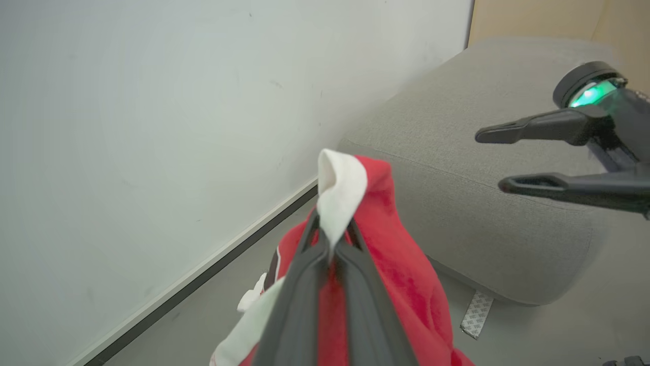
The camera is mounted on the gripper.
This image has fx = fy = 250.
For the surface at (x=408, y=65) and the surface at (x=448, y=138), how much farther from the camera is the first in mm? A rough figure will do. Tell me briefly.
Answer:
About 547 millimetres.
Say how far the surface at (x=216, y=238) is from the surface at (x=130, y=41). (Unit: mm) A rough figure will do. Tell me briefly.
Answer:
About 491 millimetres.
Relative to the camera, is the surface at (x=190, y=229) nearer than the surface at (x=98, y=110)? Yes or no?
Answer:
No.
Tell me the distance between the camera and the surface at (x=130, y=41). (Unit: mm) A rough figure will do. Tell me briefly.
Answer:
Around 423 millimetres.
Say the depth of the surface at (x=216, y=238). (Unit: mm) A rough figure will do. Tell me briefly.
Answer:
Estimated at 705 millimetres.
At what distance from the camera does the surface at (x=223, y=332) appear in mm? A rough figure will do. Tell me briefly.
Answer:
610 millimetres or so.
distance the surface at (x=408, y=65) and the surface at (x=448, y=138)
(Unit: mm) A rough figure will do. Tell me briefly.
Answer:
Around 712 millimetres, point to point.
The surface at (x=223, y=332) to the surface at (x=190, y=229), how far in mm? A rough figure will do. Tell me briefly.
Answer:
approx 273 millimetres
